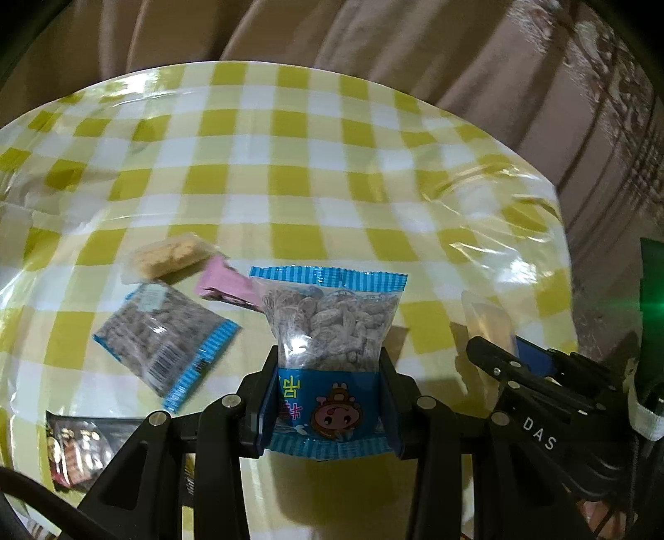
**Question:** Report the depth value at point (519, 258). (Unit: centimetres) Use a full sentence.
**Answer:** The range from the camera to point (519, 258) is 27.4 cm.

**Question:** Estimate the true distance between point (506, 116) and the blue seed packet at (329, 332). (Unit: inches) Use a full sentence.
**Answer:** The real-world distance between point (506, 116) and the blue seed packet at (329, 332) is approximately 26.1 in.

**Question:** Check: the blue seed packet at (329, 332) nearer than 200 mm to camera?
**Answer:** Yes.

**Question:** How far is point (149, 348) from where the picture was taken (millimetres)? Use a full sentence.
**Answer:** The depth of point (149, 348) is 139 mm.

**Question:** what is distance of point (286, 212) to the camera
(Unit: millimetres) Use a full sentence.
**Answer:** The range from the camera to point (286, 212) is 286 mm.

